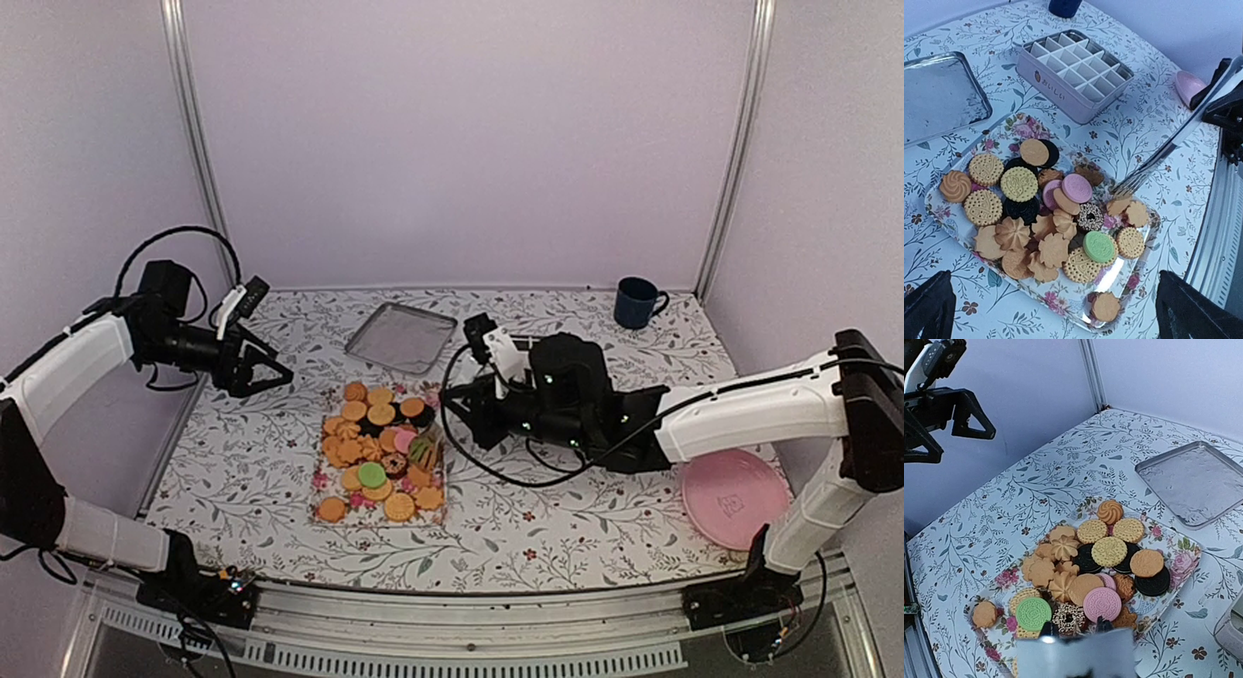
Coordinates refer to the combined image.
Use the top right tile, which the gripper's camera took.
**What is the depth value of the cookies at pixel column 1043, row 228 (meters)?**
0.287

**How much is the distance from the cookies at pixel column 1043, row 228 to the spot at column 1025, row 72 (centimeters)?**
28.4

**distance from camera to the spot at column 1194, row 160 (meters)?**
0.507

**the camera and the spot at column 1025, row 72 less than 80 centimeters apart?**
yes

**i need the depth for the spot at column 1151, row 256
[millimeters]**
351

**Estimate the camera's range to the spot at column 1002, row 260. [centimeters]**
25.7

